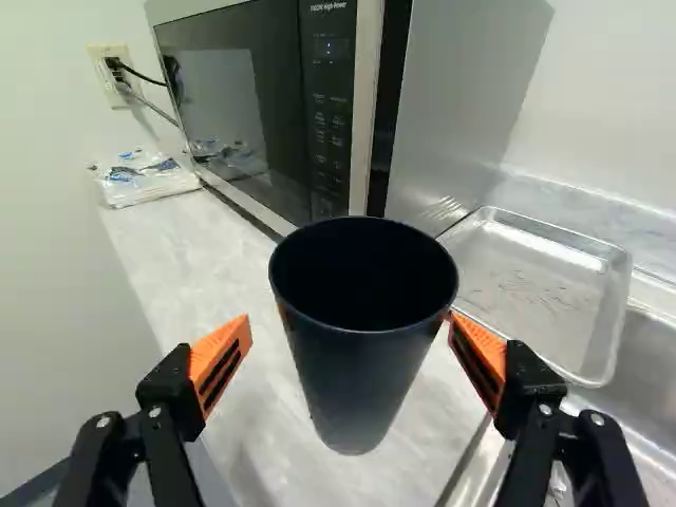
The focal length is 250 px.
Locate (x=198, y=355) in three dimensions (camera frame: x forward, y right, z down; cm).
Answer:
(13.0, -7.7, 4.7)

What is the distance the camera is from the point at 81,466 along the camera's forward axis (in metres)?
0.084

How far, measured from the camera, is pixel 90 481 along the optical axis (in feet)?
0.260

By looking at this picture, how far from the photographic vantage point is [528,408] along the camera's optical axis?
0.106 m

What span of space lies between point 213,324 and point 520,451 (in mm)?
294

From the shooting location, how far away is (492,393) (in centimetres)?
12.6

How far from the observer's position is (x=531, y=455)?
8.7 centimetres

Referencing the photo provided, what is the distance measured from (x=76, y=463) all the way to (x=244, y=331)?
0.099 metres

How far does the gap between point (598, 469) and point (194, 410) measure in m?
0.162

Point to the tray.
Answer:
(539, 301)

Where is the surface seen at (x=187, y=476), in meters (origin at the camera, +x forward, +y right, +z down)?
(0.083, -0.053, 0.071)

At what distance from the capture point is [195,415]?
0.118 m

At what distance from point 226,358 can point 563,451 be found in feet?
0.557

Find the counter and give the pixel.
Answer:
(239, 255)

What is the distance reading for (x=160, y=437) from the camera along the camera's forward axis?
94mm

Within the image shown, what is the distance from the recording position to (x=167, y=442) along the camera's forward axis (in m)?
0.093
